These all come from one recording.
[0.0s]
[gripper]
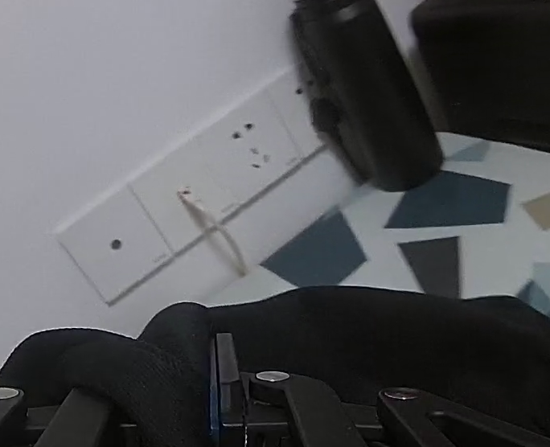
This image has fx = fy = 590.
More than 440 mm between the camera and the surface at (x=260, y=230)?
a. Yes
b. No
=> a.
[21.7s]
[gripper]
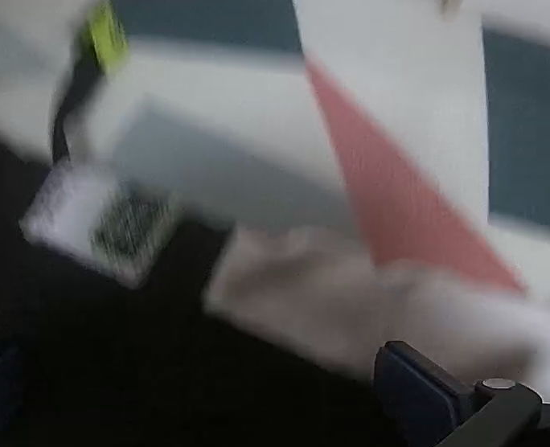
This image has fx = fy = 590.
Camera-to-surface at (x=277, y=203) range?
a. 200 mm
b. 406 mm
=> a.
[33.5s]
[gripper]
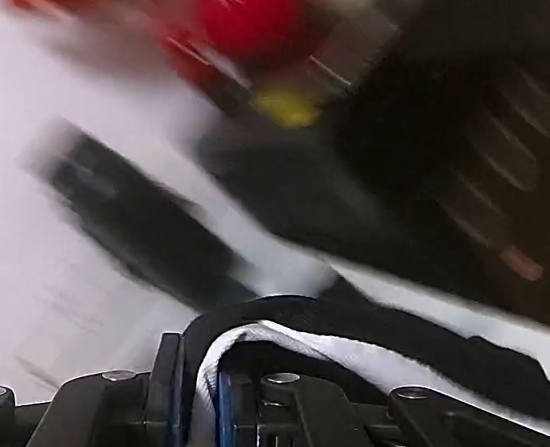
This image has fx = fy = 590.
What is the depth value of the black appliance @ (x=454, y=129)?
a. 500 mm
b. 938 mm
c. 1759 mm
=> a.
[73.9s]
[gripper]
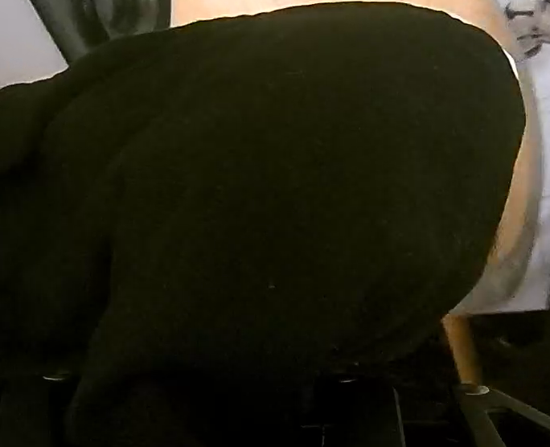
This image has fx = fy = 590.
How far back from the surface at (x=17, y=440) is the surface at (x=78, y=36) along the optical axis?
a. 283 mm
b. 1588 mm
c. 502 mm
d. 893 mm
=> b.
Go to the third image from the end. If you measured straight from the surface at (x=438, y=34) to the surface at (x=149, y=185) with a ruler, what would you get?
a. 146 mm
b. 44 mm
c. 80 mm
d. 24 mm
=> a.
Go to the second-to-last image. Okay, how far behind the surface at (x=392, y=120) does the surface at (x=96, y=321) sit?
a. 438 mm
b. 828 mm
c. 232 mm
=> c.
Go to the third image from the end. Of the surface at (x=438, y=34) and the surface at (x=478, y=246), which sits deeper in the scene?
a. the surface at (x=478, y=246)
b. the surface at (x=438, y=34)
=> b.
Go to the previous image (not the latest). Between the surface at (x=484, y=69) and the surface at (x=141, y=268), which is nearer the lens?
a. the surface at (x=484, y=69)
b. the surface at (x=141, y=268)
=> a.
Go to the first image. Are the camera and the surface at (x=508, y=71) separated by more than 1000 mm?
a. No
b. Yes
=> a.
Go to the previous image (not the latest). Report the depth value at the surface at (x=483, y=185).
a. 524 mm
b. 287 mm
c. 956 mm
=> a.
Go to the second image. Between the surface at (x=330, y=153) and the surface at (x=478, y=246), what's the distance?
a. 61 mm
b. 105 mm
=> a.
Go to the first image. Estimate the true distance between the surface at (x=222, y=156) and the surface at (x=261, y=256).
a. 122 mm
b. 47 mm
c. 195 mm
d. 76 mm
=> a.
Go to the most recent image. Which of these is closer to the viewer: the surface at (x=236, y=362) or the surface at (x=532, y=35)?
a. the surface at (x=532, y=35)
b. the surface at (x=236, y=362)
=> b.
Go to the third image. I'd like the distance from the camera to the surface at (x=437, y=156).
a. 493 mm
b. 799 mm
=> a.
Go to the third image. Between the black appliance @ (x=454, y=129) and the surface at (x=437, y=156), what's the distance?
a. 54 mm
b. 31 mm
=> b.
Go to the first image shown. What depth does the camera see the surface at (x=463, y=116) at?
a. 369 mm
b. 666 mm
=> b.
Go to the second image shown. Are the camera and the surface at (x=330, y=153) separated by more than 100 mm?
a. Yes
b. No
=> a.
